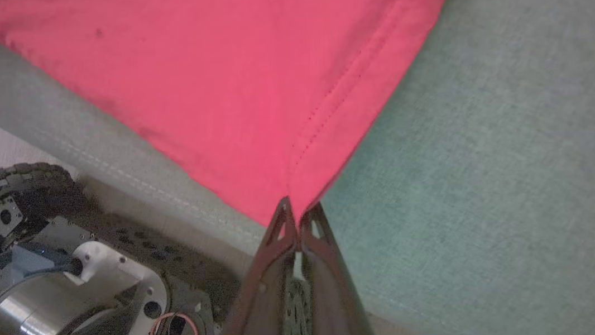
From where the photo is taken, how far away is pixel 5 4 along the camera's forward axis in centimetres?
16.0

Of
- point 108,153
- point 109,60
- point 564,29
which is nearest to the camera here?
point 564,29

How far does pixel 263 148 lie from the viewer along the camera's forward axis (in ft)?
0.470

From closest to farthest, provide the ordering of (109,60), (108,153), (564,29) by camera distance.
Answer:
(564,29)
(109,60)
(108,153)

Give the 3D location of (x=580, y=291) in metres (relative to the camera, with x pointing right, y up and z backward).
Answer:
(0.141, -0.062, -0.128)

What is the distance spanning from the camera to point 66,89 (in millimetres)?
182

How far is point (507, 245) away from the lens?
13.3 centimetres

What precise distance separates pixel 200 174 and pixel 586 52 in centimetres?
20.0

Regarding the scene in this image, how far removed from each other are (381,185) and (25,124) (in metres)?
0.258

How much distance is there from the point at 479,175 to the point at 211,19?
0.508 feet

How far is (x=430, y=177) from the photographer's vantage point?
13.8cm

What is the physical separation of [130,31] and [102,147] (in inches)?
3.14

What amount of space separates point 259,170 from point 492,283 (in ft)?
0.439

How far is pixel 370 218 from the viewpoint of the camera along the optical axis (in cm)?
14.6

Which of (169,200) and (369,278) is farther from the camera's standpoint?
(169,200)

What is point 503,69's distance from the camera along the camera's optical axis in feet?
0.426

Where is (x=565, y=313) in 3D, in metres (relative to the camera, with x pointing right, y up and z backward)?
(0.136, -0.074, -0.130)

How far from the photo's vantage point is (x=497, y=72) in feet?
0.428

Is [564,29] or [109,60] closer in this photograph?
[564,29]

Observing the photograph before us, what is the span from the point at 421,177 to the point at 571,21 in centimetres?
9.8

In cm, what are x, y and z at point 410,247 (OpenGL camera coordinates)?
(6.0, -4.2, -14.4)

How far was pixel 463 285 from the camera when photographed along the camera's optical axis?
140 mm
